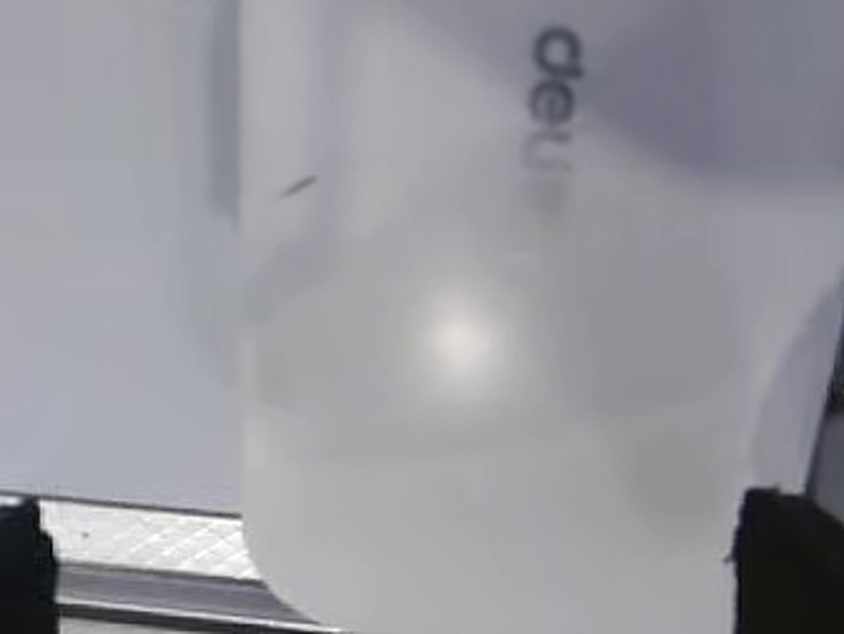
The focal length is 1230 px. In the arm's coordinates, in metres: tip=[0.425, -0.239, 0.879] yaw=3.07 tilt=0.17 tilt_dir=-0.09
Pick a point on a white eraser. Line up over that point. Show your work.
White eraser: at (554, 211)
Spot straight below the gripper: (413, 470)
Gap right in the picture ≈ 0.015 m
Gap up in the picture ≈ 0.032 m
Picture right, in the arm's axes = (cos(yaw), sin(yaw)) = (cos(3.07), sin(3.07)) = (-0.997, 0.072)
Picture up, in the arm's axes = (-sin(yaw), cos(yaw)) = (-0.072, -0.997)
Move = gap right · picture right + gap up · picture up = 0.015 · (-0.997, 0.072) + 0.032 · (-0.072, -0.997) = (-0.017, -0.031) m
Goal = tip + move = (0.425, -0.239) + (-0.017, -0.031) = (0.408, -0.270) m
Distance to move = √((-0.017)² + (-0.031)²) = 0.035 m
Lined up before moving (within 0.02 m)? 0.035 ≥ 0.02, so no
